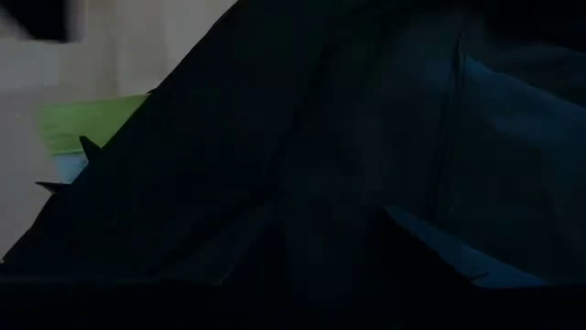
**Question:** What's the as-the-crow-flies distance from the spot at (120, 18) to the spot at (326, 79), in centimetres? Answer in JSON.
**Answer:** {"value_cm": 19.9}

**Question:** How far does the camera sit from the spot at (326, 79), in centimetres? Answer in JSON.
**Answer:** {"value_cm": 18.7}

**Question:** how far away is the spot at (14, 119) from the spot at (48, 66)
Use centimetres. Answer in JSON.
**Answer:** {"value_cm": 5.0}

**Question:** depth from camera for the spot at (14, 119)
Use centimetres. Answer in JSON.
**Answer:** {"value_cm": 20.5}

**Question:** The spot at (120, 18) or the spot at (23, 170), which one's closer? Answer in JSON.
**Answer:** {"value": "spot at (23, 170)"}

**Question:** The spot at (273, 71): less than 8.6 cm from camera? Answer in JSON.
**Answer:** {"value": false}

